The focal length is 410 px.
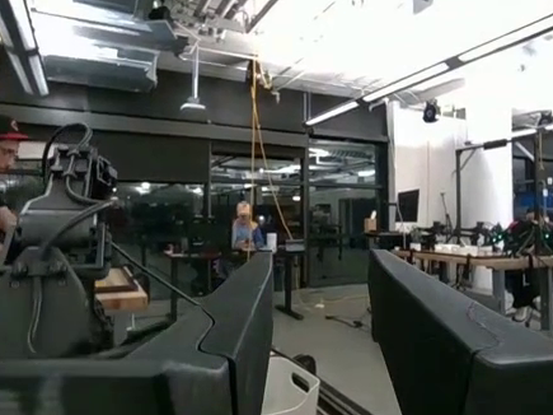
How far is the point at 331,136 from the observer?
5598 millimetres

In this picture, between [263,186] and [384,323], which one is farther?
[263,186]

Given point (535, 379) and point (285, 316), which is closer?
point (535, 379)

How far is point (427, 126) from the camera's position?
17.029ft

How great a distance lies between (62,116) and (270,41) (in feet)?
7.910

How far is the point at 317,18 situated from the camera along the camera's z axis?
3787 millimetres

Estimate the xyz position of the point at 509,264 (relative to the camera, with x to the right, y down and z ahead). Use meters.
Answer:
(1.804, 0.438, 3.121)

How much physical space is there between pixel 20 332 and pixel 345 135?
5.587 metres

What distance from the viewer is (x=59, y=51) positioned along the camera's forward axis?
405.5cm

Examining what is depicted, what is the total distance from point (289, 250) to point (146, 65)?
8.595ft

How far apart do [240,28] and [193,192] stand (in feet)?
6.613

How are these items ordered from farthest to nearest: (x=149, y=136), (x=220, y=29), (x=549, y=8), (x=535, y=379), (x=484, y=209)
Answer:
(x=149, y=136) > (x=484, y=209) > (x=220, y=29) > (x=549, y=8) > (x=535, y=379)

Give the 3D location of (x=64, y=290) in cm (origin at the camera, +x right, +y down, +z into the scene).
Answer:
(-14.4, 5.6, 28.4)

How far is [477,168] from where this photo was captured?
14.433 feet

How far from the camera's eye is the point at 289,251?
5101 millimetres

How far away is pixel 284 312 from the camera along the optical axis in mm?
5051

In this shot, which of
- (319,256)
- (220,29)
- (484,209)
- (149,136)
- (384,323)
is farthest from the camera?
(319,256)

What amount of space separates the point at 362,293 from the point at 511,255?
2552 mm

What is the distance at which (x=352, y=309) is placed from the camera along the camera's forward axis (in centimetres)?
509.3

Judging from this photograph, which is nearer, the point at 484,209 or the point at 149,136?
the point at 484,209

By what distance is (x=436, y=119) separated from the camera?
5103 millimetres

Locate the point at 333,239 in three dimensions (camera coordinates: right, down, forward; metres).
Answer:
(0.782, 0.439, 5.602)

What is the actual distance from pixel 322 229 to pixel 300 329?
154.2 centimetres
